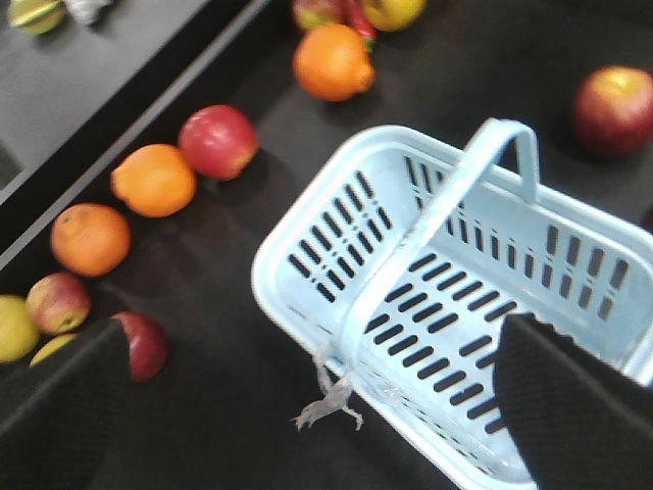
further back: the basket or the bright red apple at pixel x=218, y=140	The bright red apple
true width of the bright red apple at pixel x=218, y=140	8.8 centimetres
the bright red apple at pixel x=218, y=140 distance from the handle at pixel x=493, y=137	39.7 centimetres
